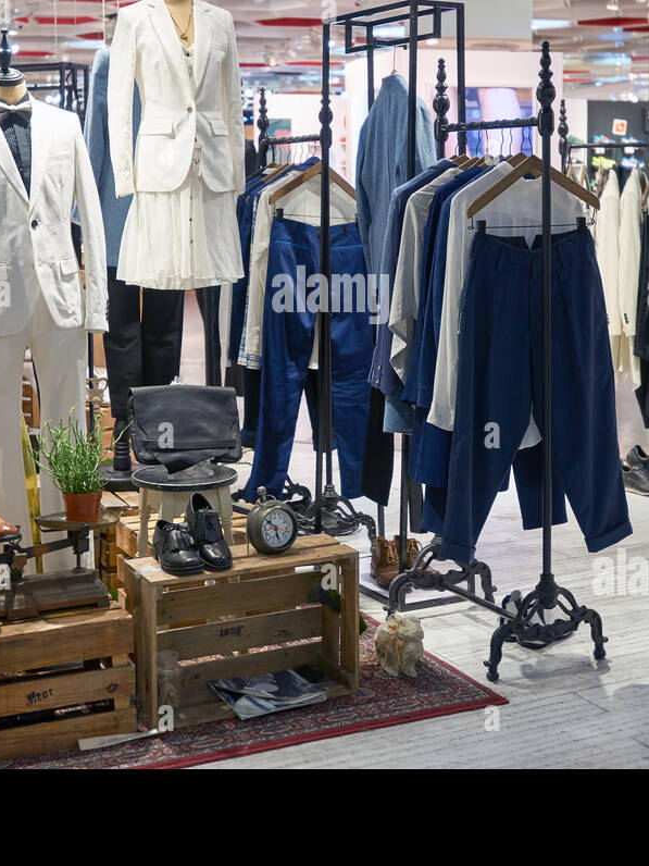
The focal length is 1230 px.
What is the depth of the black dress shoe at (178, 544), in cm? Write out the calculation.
Opposite edges: (178, 523), (178, 576)
True size parallel to the image plane ≈ 14.8 cm
Size in pixels = 576 − 523 = 53 px
Depth = focal length × true size / size in pixels = 1230 × 14.8 / 53 = 343.5 cm
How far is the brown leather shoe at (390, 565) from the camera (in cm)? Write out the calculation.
Opposite edges: (383, 536), (383, 588)
True size parallel to the image plane ≈ 19.5 cm
Size in pixels = 588 − 536 = 52 px
Depth = focal length × true size / size in pixels = 1230 × 19.5 / 52 = 461.2 cm
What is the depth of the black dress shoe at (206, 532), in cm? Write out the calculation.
Opposite edges: (195, 493), (219, 571)
True size parallel to the image plane ≈ 23.2 cm
Size in pixels = √((219 − 195)² + (571 − 493)²) = 82 px
Depth = focal length × true size / size in pixels = 1230 × 23.2 / 82 = 348.0 cm
